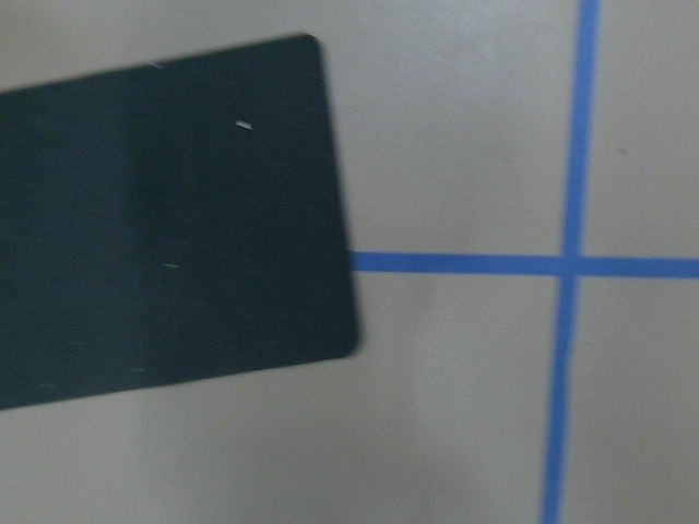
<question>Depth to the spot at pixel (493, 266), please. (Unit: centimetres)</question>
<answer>25.4 cm.</answer>
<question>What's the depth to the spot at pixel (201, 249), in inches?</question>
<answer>10.3 in.</answer>
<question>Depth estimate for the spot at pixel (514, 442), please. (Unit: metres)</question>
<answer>0.258 m.</answer>
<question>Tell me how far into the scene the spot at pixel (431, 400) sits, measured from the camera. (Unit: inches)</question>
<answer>10.2 in.</answer>
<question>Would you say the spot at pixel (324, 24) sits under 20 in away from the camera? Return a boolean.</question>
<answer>True</answer>
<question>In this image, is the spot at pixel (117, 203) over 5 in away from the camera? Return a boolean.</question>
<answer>True</answer>
